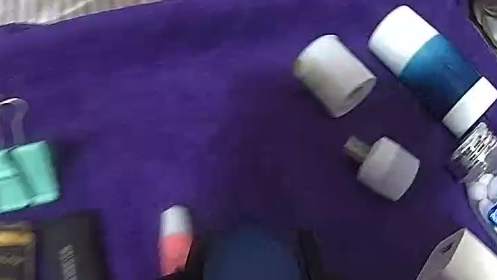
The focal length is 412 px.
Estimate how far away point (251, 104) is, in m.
0.20
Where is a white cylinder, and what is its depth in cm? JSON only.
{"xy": [334, 75], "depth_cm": 19.1}
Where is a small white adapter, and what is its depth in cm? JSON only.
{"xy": [387, 169], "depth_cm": 17.2}
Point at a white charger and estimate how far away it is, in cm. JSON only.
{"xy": [461, 276], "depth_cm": 14.4}
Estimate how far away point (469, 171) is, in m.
0.18
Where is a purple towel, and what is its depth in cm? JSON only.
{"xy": [193, 75], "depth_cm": 20.2}
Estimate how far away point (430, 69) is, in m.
0.20
